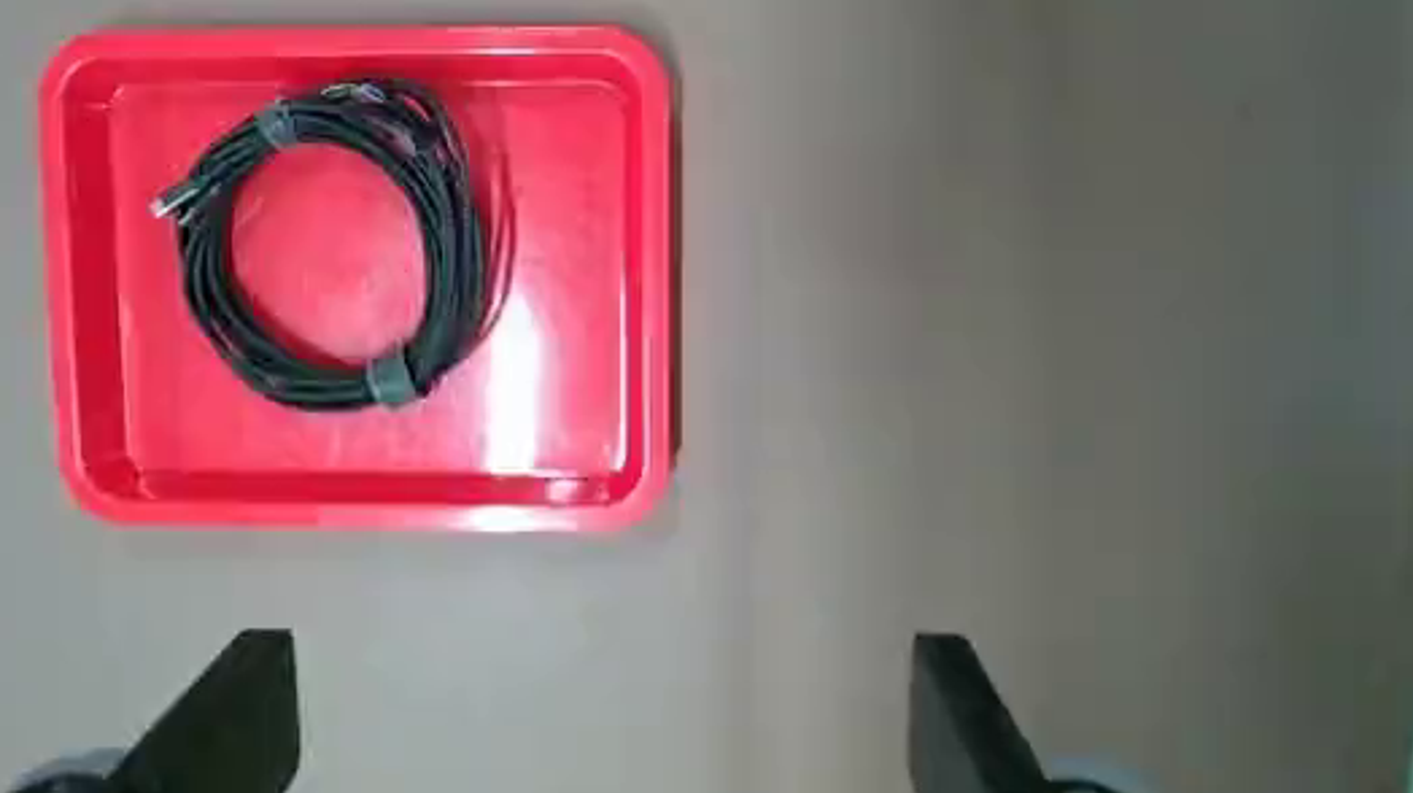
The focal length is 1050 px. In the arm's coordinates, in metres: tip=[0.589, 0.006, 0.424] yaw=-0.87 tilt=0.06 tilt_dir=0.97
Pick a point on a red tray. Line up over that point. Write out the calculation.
Red tray: at (540, 430)
Where the gripper would land: (679, 349)
Gap right in the picture ≈ -0.078 m
Gap up in the picture ≈ -0.046 m
Picture right, in the arm's axes = (cos(yaw), sin(yaw)) = (cos(-0.87), sin(-0.87)) = (0.645, -0.764)
Picture up, in the arm's axes = (-sin(yaw), cos(yaw)) = (0.764, 0.645)
Move = gap right * picture right + gap up * picture up = -0.078 * (0.645, -0.764) + (-0.046) * (0.764, 0.645) = (-0.085, 0.030) m
Target = tip + move = (0.589, 0.006) + (-0.085, 0.030) = (0.504, 0.036) m
Distance to move = sqrt((-0.085)^2 + 0.030^2) = 0.090 m
Already lined up (within 0.02 m)? 0.090 >= 0.02, so no
